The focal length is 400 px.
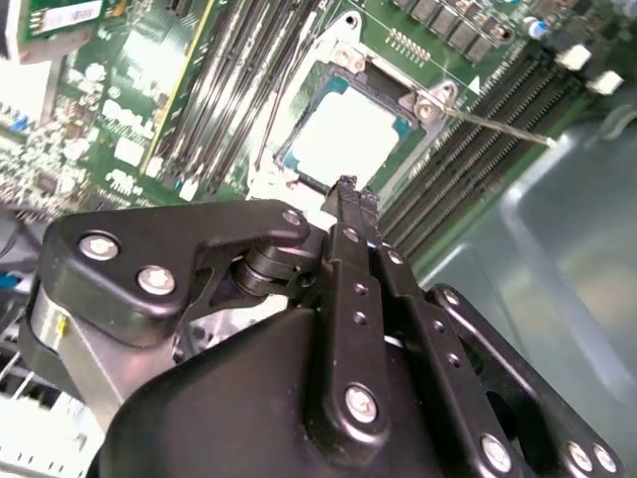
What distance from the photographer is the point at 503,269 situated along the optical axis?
200 millimetres

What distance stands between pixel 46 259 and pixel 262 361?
0.132ft

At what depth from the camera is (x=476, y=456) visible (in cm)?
6.2

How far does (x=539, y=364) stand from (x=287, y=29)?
6.91 inches

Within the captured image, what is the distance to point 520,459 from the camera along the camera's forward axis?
0.222ft

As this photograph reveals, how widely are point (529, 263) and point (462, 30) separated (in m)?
0.109

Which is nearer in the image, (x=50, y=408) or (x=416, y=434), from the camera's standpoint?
(x=416, y=434)

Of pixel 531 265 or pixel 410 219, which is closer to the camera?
pixel 531 265

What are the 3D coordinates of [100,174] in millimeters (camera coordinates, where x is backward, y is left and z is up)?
(-224, 123, 37)

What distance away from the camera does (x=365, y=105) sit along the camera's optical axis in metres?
0.190

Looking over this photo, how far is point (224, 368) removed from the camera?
65mm

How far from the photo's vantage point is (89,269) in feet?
0.210

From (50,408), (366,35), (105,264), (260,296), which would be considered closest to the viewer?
(105,264)

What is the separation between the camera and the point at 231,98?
0.636 ft

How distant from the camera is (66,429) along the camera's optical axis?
0.234 metres

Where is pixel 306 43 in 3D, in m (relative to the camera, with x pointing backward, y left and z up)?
(-0.180, 0.005, 0.088)

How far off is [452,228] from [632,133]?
0.094m

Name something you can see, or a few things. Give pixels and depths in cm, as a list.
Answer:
- thin locking lever [499, 126]: 15.2 cm
